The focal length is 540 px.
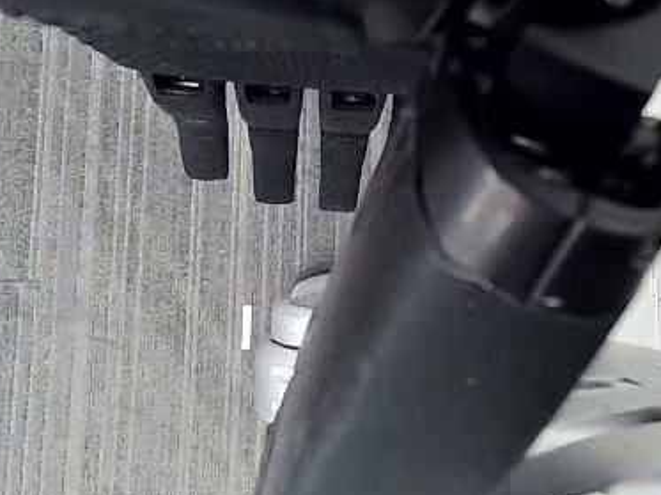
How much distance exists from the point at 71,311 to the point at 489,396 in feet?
1.780

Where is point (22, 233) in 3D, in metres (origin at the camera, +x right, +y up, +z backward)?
(-0.291, 0.015, -0.531)

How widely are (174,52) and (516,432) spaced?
7.0 centimetres

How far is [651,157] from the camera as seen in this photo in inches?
1.97

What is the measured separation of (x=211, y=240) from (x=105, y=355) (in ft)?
0.480

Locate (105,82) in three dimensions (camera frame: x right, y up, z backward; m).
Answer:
(-0.220, 0.162, -0.534)

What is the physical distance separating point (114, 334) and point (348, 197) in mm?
448

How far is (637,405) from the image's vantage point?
0.319 feet

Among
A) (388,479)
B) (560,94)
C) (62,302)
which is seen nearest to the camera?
(560,94)

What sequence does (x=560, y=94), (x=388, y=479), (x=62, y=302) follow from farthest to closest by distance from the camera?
(x=62, y=302)
(x=388, y=479)
(x=560, y=94)

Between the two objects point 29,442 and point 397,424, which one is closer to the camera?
point 397,424

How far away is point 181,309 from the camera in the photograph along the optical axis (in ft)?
1.750

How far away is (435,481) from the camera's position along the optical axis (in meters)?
0.074

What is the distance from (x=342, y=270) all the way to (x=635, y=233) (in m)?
0.034

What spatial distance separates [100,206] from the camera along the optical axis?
1.747 feet

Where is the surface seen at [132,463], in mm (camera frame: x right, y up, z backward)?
(-186, -203, -536)

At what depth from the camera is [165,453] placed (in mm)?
537

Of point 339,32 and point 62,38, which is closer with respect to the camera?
point 339,32

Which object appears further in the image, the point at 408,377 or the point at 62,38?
the point at 62,38

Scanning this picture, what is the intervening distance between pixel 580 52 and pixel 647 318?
1.917ft

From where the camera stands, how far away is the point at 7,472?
53.3cm

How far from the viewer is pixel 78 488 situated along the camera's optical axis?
53.5cm

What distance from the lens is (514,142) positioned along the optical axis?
48mm
